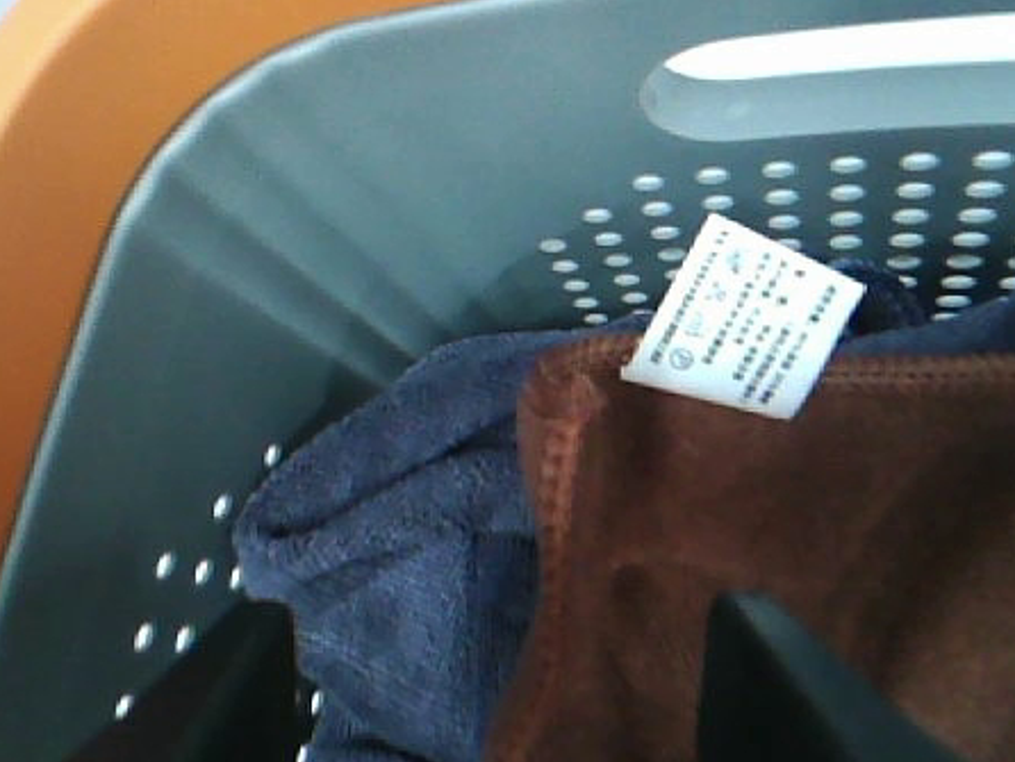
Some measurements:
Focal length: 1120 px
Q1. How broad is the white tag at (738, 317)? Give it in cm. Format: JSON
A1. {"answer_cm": 2.8}

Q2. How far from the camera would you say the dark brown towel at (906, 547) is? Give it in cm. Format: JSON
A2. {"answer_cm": 17.8}

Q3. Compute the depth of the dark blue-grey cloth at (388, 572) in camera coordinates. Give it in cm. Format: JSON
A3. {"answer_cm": 18.9}

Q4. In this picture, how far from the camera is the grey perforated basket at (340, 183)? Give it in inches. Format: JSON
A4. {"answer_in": 6.6}

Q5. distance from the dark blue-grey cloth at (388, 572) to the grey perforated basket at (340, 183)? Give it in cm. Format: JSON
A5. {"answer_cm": 6.5}

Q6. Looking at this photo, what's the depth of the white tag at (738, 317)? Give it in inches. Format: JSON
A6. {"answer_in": 7.1}

